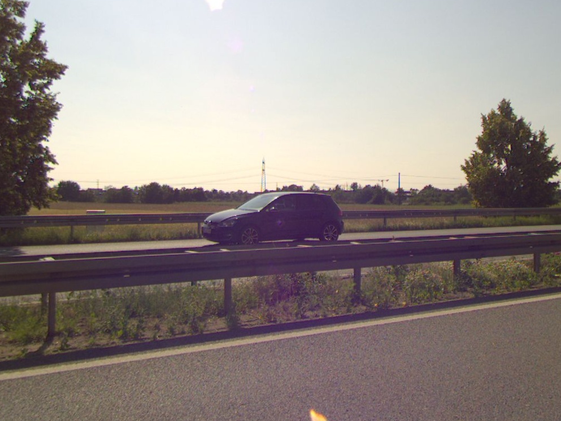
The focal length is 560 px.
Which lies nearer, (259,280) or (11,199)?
(259,280)

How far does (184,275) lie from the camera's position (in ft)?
20.0

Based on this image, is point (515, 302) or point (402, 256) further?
point (402, 256)

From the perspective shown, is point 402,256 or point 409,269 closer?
point 402,256

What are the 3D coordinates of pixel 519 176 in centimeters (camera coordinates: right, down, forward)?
(1350, -188, 3160)

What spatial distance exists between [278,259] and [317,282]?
1.65 m

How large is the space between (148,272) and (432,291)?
13.5 feet

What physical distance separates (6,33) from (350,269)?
1580 cm

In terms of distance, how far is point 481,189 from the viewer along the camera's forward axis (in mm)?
33066

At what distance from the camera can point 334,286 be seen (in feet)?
25.2

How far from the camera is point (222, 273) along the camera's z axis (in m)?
6.53

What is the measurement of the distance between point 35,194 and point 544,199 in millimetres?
27728

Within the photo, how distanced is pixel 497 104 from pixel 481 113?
1.03m

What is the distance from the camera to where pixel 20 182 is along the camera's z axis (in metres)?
17.6

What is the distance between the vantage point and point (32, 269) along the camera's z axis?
17.5 feet

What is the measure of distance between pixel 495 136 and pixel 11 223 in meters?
26.1

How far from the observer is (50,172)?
1981 cm

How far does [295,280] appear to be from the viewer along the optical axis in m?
7.79

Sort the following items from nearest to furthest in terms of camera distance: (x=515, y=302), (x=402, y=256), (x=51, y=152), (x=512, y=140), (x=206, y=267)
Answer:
1. (x=206, y=267)
2. (x=515, y=302)
3. (x=402, y=256)
4. (x=51, y=152)
5. (x=512, y=140)

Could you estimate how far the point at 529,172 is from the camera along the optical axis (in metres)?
31.7

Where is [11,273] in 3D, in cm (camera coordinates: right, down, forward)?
(-251, 57, 519)

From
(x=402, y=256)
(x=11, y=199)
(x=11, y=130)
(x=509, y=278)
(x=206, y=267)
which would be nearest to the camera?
(x=206, y=267)

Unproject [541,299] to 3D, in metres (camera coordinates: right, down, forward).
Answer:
(3.34, 1.08, 7.24)
